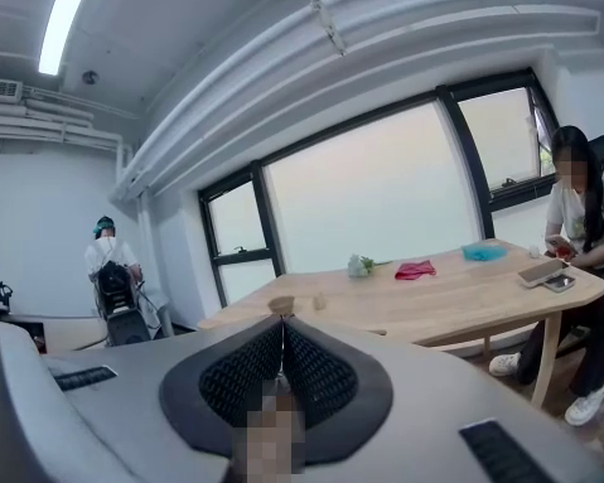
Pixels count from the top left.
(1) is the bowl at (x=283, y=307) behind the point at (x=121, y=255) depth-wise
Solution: no
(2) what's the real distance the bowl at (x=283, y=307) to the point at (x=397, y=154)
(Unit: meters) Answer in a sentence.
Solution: Between the bowl at (x=283, y=307) and the point at (x=397, y=154), the distance is 1.27 m.
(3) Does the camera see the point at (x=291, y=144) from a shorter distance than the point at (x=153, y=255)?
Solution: yes
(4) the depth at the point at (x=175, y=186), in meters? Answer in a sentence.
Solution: The depth of the point at (x=175, y=186) is 1.83 m.
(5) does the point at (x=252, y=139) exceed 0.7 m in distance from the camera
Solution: yes
